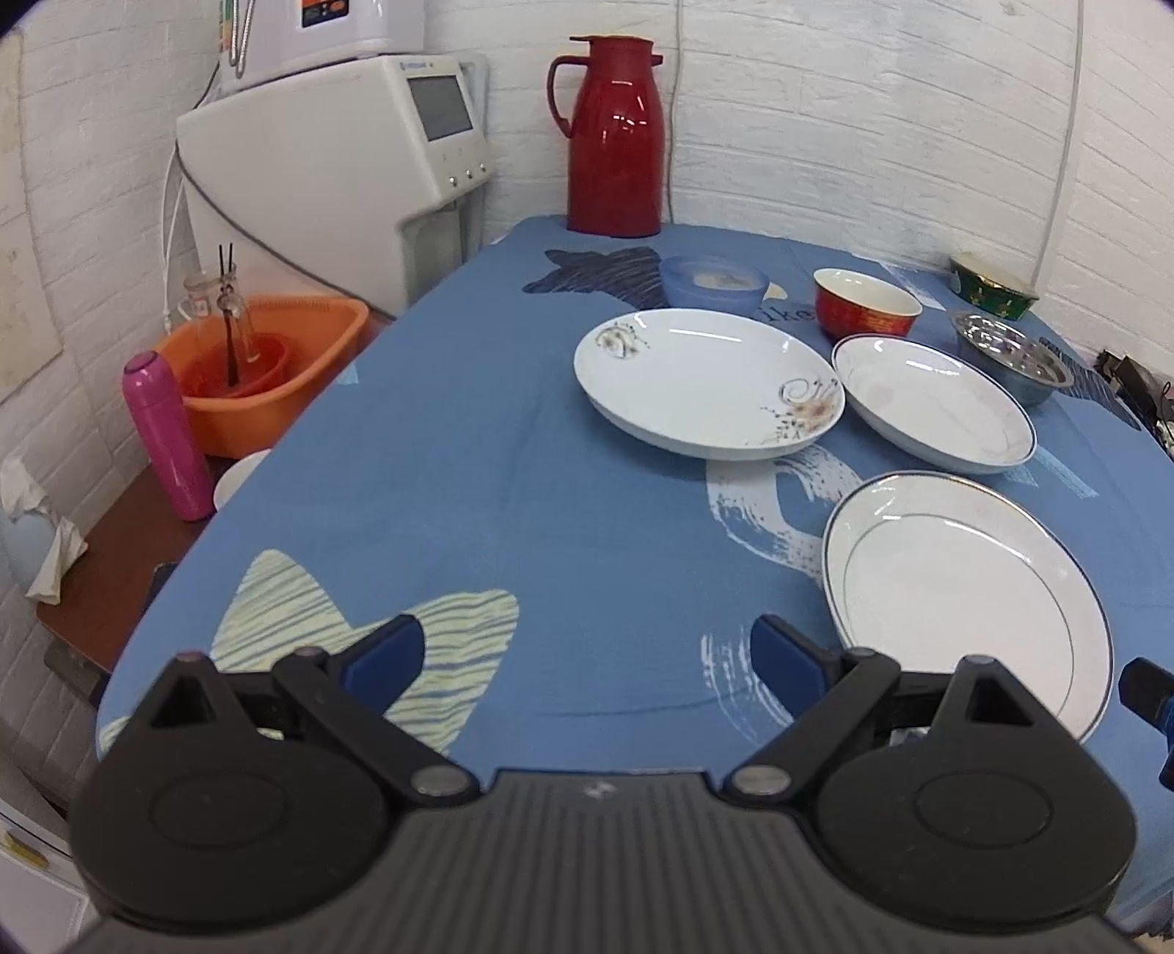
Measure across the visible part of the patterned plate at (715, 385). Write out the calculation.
Physical size ≈ 17.8 cm
Edges: (574, 367), (844, 403)
Apparent size = √((844 − 574)² + (403 − 367)²) = 272 px
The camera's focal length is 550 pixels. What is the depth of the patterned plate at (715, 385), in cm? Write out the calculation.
Depth = focal length × physical size ÷ apparent size = 550 × 17.8 ÷ 272 = 36.0 cm
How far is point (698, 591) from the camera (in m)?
0.254
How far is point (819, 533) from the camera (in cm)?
28.6
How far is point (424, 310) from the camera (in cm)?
49.0
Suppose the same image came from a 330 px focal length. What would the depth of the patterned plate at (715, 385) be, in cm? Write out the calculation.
Depth = focal length × physical size ÷ apparent size = 330 × 17.8 ÷ 272 = 21.6 cm
